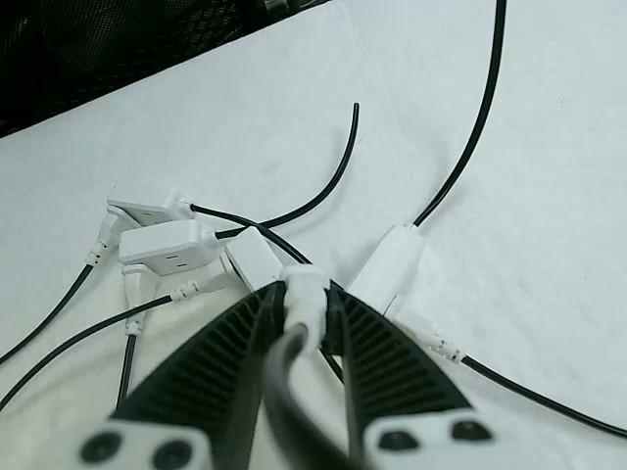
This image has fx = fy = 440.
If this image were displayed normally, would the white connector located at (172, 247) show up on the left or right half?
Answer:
left
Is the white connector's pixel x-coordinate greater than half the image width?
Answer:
no
